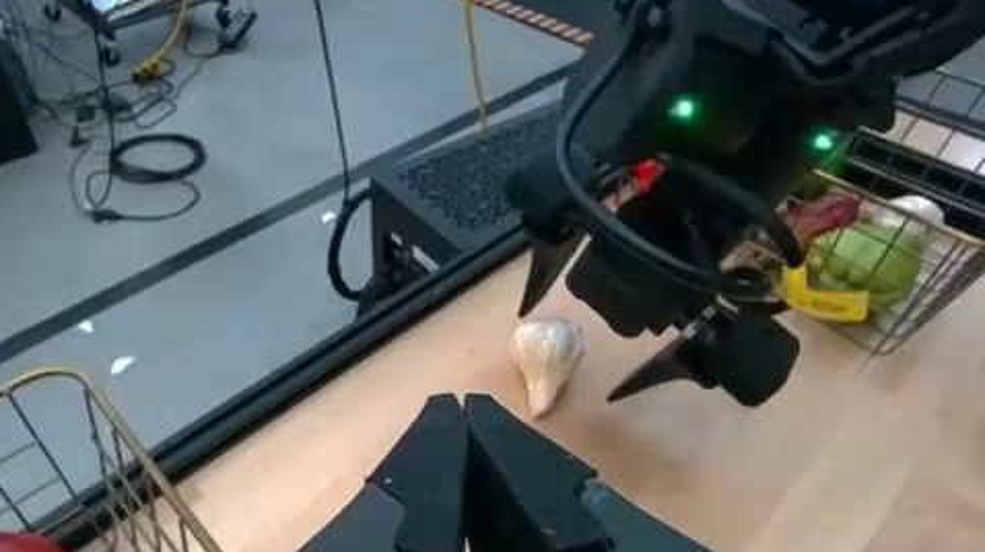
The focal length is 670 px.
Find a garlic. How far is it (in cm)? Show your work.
Location: (545, 342)
Edges: (521, 372), (584, 350)
Span in pixels = sqrt((584 - 521)^2 + (372 - 350)^2) = 67 px
Actual span: about 4.6 cm
Distance = focal length * actual span / span in pixels = 670 * 4.6 / 67 = 46.0 cm
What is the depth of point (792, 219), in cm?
54.2
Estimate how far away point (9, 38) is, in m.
2.155
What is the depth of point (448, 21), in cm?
296.1
